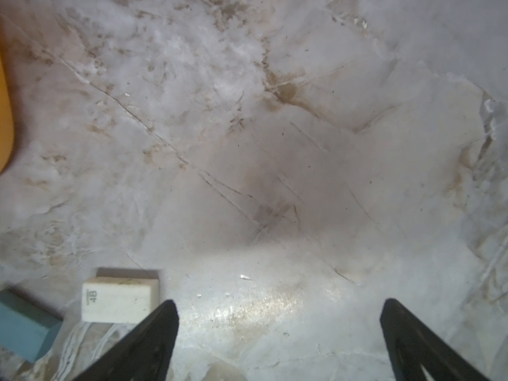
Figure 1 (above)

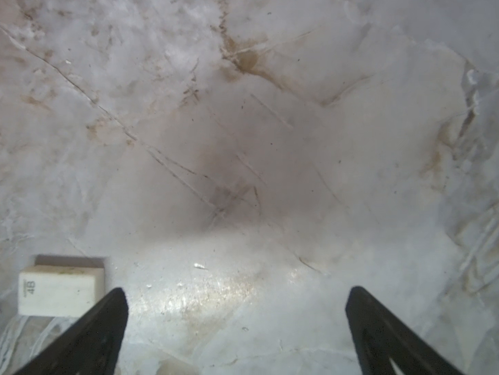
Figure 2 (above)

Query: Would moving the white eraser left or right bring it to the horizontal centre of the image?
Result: Right
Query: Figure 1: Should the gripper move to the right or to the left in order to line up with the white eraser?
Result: Left
